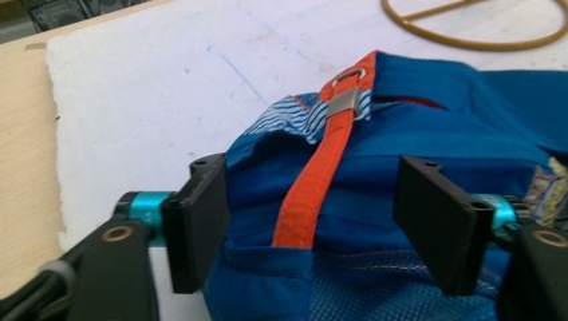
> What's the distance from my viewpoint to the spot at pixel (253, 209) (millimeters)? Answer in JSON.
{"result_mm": 136}
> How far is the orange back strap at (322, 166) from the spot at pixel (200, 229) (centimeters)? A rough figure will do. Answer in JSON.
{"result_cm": 6}
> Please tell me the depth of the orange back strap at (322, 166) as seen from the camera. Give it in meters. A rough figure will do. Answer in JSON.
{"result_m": 0.12}
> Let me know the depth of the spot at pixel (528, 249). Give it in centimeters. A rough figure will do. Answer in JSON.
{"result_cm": 6}
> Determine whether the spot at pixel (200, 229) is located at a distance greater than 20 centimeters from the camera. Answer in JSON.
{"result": false}
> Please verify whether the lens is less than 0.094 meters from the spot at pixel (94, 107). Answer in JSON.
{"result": false}
